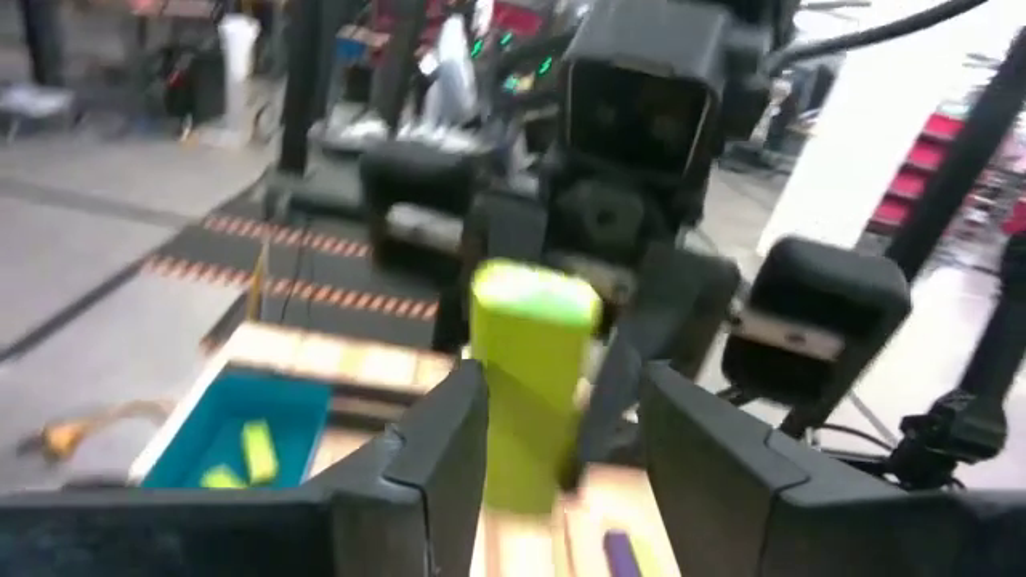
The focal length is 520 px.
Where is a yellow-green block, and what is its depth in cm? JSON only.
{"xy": [536, 306], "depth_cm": 10.5}
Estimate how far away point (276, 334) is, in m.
0.753
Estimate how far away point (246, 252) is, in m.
2.631
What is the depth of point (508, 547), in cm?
54.0
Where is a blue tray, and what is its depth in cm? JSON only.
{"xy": [276, 399], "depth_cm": 58.7}
